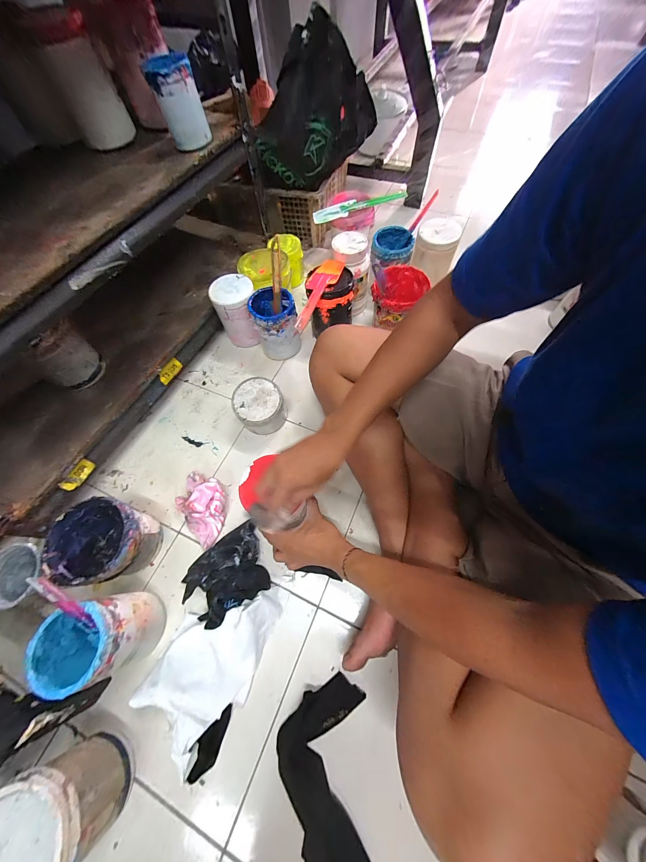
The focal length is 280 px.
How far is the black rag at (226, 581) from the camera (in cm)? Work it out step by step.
Opposite edges: (182, 602), (259, 544)
True span ≈ 16.8 cm
Span in the image = √((259 - 182)² + (602 - 544)²) = 96 px
Distance = focal length × true span / span in the image = 280 × 16.8 / 96 = 49.0 cm
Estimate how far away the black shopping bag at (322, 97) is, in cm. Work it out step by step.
Opposite edges: (330, 16), (267, 187)
True span ≈ 42.0 cm
Span in the image = √((330 - 267)² + (187 - 16)²) = 182 px
Distance = focal length × true span / span in the image = 280 × 42.0 / 182 = 64.6 cm
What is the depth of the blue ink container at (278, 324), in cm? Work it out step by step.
Opposite edges: (266, 287), (287, 360)
True span ≈ 18.0 cm
Span in the image = √((287 - 266)² + (360 - 287)²) = 76 px
Distance = focal length × true span / span in the image = 280 × 18.0 / 76 = 66.3 cm
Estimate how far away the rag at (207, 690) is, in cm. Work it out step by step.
Opposite edges: (276, 594), (171, 748)
True span ≈ 28.6 cm
Span in the image = √((276 - 171)² + (748 - 594)²) = 186 px
Distance = focal length × true span / span in the image = 280 × 28.6 / 186 = 43.1 cm
